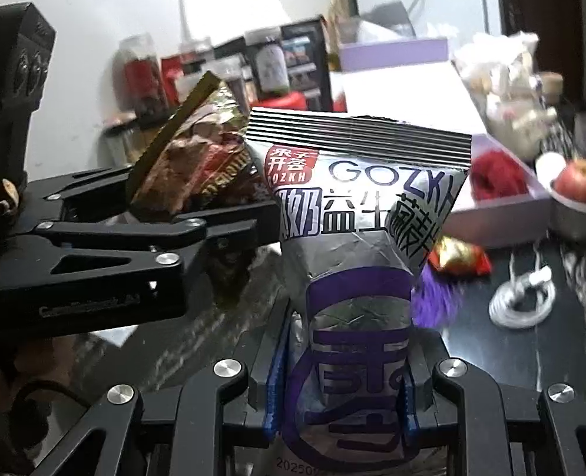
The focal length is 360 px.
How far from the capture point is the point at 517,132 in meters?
0.466

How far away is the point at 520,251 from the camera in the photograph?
1.143 ft

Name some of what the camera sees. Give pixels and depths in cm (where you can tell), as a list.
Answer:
- white cable (521, 298)
- small red wrapper (459, 257): 32.9 cm

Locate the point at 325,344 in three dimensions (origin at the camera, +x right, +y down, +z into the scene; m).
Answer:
(0.007, 0.025, 0.082)

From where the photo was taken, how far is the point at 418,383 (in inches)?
3.08

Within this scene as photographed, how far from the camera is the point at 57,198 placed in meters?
0.145

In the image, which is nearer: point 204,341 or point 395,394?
point 395,394

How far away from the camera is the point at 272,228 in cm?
15.0

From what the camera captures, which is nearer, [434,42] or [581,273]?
[581,273]

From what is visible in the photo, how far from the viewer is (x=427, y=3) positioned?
3.181 feet

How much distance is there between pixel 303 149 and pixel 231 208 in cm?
5.7

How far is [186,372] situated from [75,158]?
0.361m

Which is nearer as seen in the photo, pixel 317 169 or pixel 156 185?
pixel 317 169

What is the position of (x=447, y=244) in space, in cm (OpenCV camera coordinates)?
(15.4, 0.8, 34.2)

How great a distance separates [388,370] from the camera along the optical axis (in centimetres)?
8.1

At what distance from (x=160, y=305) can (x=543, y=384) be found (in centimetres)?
27.5

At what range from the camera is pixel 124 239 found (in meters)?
0.115

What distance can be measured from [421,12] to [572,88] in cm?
311.8
